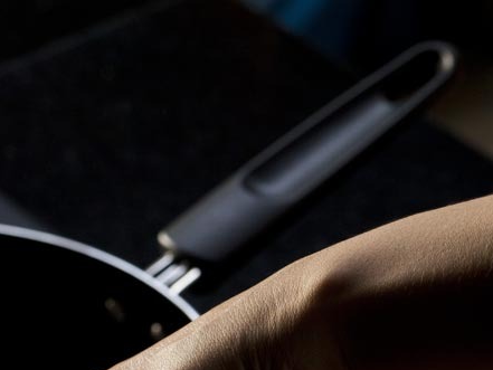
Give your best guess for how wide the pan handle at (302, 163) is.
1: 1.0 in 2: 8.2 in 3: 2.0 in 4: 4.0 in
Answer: 1
